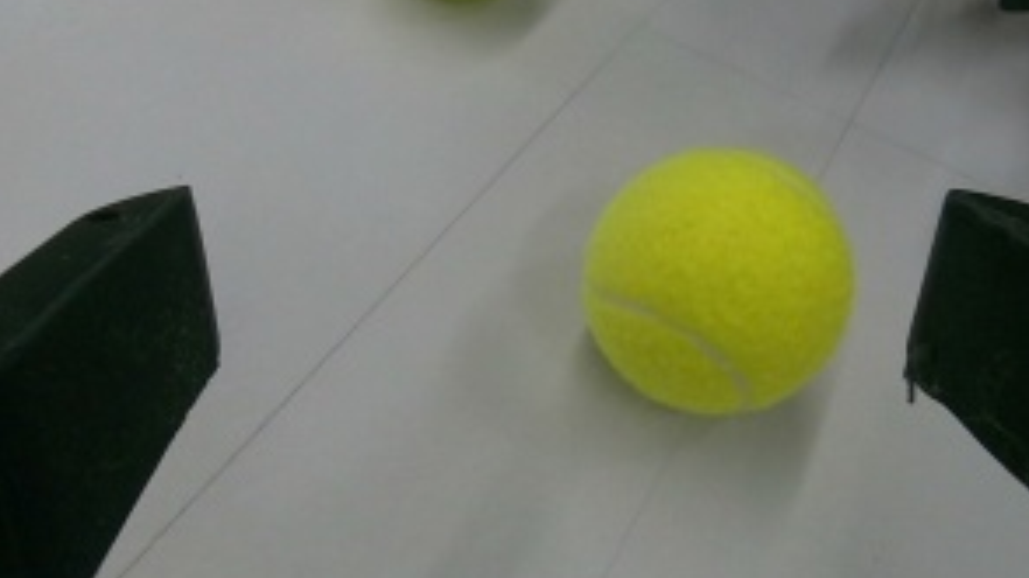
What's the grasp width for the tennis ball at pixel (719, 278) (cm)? 6.2 cm.
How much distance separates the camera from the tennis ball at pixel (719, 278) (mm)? 165 mm.
